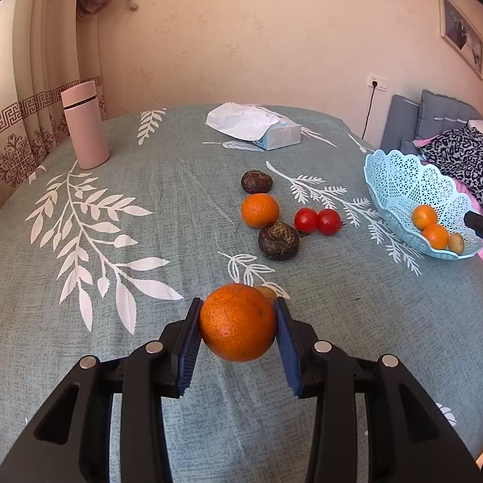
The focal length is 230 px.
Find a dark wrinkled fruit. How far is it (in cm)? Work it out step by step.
Position in the image: (278, 240)
Edges: (258, 241), (299, 241)
Size in pixels = 299 − 258 = 41 px
Physical size ≈ 3.9 cm
Depth = focal length × physical size / size in pixels = 230 × 3.9 / 41 = 21.9 cm
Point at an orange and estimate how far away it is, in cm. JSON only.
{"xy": [237, 319], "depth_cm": 9.4}
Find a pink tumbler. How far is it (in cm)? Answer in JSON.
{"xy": [80, 104], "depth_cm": 25.3}
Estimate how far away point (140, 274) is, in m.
0.198
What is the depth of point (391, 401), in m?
0.044
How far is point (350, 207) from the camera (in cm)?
28.1
